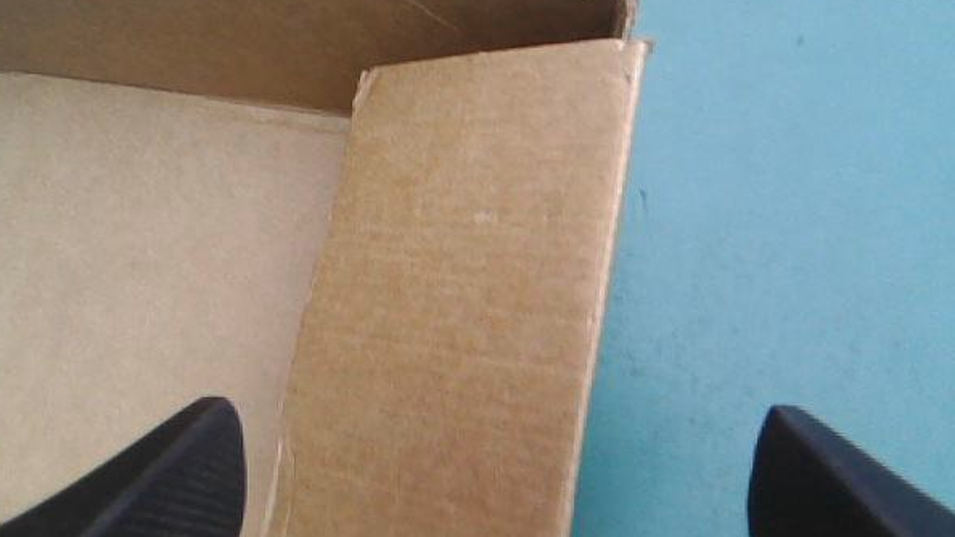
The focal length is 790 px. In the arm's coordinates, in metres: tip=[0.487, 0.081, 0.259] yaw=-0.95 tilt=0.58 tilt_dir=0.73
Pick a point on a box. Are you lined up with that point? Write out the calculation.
Box: at (301, 177)
Where the gripper would land: (524, 438)
Gap right in the image ≈ -0.089 m
Gap up in the image ≈ 0.099 m
Image right, in the arm's axes = (cos(yaw), sin(yaw)) = (cos(-0.95), sin(-0.95)) = (0.582, -0.813)
Image up, in the arm's axes = (-sin(yaw), cos(yaw)) = (0.813, 0.582)
Move = gap right * image right + gap up * image up = -0.089 * (0.582, -0.813) + 0.099 * (0.813, 0.582) = (0.029, 0.130) m
New position = tip + move = (0.487, 0.081) + (0.029, 0.130) = (0.516, 0.211) m
Distance to move = sqrt(0.029^2 + 0.130^2) = 0.133 m
Lined up (within 0.02 m)? 0.133 >= 0.02, so no
